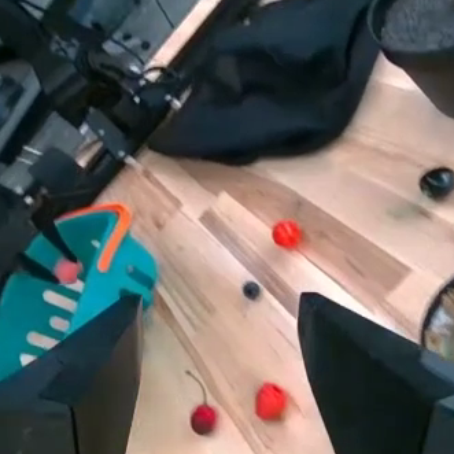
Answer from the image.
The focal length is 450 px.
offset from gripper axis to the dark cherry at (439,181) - right: 17.7 cm, down: 2.2 cm
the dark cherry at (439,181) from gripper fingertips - 28.7 cm
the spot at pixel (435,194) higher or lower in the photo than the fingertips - higher
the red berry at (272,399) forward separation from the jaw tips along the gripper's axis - 17.3 cm
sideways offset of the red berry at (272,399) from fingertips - right: 5.5 cm
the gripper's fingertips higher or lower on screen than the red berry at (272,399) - higher
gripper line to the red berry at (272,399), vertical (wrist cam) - down: 17.7 cm
